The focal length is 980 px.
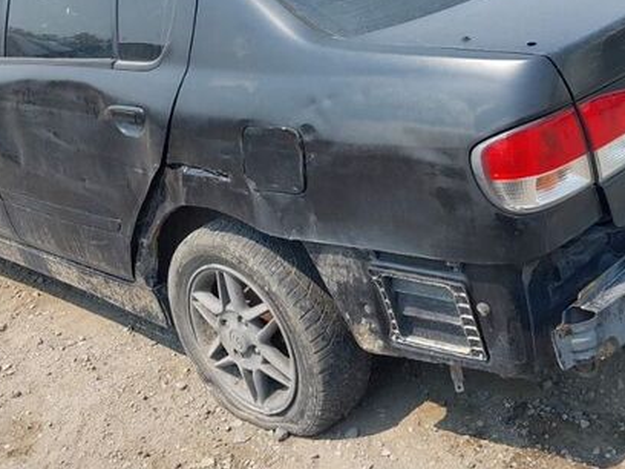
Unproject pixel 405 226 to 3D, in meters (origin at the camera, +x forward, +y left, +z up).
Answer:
(2.49, -0.23, 0.02)

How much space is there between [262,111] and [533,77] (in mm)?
774

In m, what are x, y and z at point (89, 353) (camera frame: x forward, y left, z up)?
(4.00, 0.90, -0.48)

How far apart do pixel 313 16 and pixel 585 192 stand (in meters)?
0.89

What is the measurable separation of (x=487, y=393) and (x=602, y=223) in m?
0.92

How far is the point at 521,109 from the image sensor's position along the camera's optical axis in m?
2.27

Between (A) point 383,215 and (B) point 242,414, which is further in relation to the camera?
(B) point 242,414

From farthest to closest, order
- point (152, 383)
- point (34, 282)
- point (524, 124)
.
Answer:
point (34, 282) → point (152, 383) → point (524, 124)

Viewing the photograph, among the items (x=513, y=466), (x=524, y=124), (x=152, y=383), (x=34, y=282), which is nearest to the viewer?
(x=524, y=124)

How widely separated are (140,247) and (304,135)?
3.17 ft

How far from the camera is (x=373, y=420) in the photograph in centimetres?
325

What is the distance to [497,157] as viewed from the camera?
2308 mm

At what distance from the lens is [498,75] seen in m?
2.30

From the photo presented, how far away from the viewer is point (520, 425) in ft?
10.2

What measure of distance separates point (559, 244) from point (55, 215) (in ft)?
6.45

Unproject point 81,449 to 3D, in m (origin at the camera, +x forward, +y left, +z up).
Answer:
(3.41, 0.79, -0.73)

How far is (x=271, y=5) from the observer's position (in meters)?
2.76

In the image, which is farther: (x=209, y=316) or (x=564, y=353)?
(x=209, y=316)

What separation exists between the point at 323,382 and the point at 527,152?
1051mm

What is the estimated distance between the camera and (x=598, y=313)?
2.47 meters

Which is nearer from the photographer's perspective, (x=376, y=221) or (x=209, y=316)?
(x=376, y=221)

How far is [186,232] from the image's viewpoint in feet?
10.7

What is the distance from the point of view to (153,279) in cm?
339
